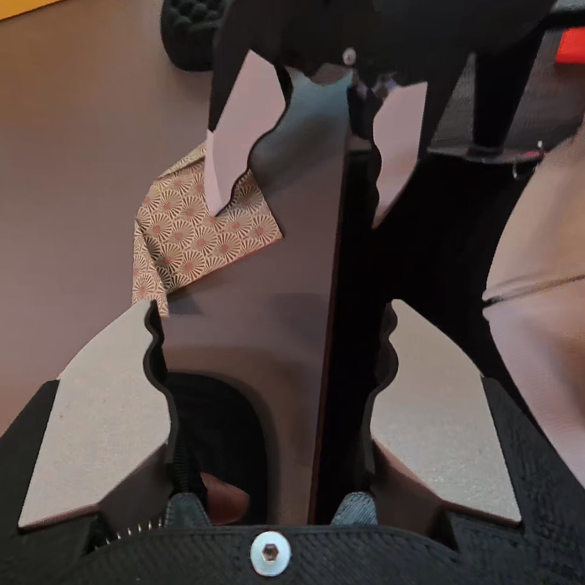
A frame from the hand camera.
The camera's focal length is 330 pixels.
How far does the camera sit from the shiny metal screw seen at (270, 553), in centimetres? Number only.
4.8
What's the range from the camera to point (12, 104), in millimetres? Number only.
316
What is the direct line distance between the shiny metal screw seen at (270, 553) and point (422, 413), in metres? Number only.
0.044
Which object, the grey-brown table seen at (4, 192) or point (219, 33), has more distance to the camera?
grey-brown table seen at (4, 192)
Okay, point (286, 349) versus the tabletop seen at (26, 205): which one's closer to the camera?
point (286, 349)
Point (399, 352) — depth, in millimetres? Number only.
95
